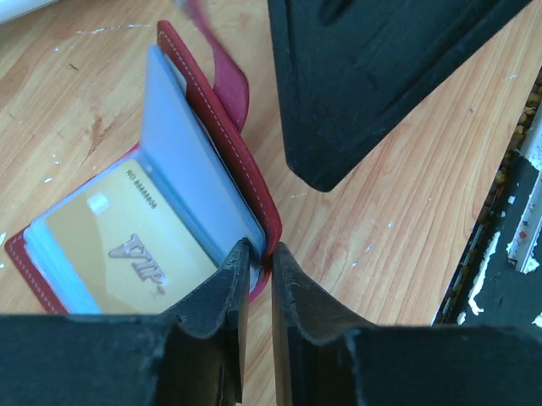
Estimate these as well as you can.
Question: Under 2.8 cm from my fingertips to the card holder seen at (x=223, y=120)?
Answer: nope

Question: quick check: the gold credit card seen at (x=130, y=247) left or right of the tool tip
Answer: left

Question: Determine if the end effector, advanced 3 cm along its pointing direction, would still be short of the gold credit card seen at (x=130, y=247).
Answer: nope

